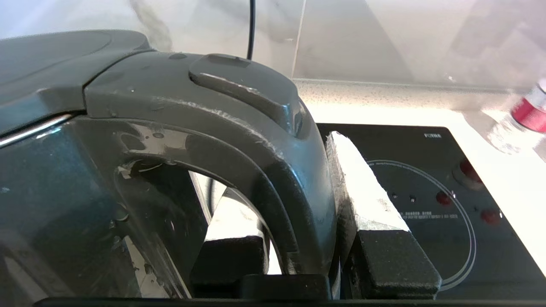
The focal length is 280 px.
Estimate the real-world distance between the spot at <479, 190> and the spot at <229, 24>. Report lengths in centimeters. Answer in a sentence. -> A straight line from the spot at <479, 190> to the spot at <229, 24> would be 46.2 cm long.
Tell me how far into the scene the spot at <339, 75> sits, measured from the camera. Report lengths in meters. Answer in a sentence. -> Measured from the camera, the spot at <339, 75> is 0.503 m away.
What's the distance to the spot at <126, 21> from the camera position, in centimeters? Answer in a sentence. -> Relative to the camera, the spot at <126, 21> sits at a depth of 40.8 cm.
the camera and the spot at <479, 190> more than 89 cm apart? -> No
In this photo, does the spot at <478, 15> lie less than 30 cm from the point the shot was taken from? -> No
